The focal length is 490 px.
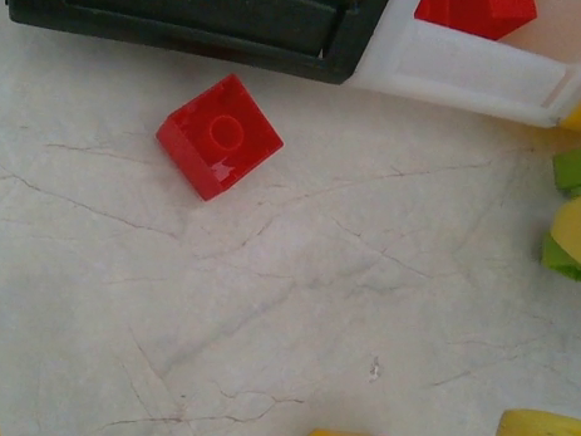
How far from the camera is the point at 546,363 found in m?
0.269

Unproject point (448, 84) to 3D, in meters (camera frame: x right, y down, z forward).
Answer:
(0.065, -0.054, 0.214)

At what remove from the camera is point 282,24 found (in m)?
0.174

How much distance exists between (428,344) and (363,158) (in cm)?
9.1

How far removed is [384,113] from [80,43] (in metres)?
0.138

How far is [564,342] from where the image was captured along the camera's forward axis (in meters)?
0.278

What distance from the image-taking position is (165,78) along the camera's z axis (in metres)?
0.191

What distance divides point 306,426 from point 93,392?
0.283 ft

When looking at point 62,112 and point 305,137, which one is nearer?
point 62,112

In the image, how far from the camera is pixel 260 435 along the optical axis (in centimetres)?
18.6

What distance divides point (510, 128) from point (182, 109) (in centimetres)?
19.5

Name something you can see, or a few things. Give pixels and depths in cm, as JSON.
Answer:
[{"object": "red lego", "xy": [220, 137], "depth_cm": 17.6}, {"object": "black bin", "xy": [187, 4], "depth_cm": 15.7}]

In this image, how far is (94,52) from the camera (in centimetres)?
17.9

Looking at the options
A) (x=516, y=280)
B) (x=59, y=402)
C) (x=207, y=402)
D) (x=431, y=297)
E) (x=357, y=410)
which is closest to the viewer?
(x=59, y=402)

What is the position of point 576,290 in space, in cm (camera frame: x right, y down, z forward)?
(16.0, 4.2, 29.0)

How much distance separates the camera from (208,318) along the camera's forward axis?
0.184m

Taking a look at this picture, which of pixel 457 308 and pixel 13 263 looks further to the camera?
pixel 457 308

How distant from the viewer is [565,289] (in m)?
0.286
